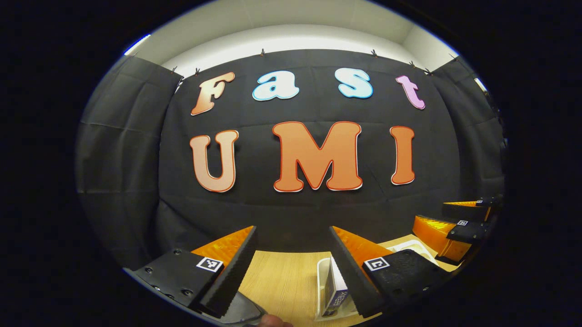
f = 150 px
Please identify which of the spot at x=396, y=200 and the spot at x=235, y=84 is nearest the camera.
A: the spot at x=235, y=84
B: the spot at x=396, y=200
B
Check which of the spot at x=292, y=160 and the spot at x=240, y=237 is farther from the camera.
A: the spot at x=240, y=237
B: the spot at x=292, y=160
B
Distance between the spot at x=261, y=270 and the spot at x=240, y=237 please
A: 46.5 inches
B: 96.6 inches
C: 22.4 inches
C
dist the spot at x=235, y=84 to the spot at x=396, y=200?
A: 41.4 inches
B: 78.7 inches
A
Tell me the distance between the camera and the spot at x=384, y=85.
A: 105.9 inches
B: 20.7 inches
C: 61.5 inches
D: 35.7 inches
B
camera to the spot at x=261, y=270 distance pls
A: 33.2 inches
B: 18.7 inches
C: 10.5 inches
B
